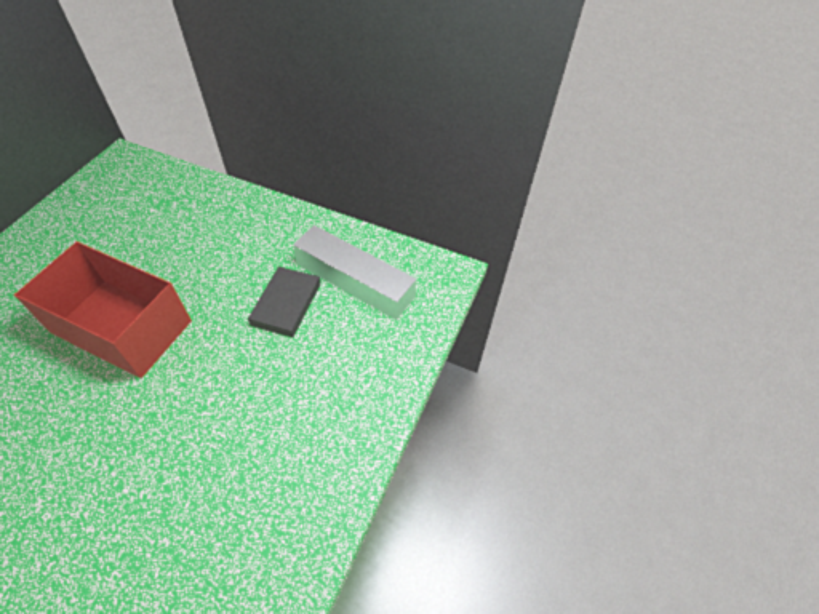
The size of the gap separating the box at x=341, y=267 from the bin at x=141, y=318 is 19.8 centimeters.
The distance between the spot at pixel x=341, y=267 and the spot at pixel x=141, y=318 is 30.4 centimeters.
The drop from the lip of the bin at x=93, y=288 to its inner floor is 9.9 centimeters.
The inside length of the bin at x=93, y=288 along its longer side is 17.9 centimeters.
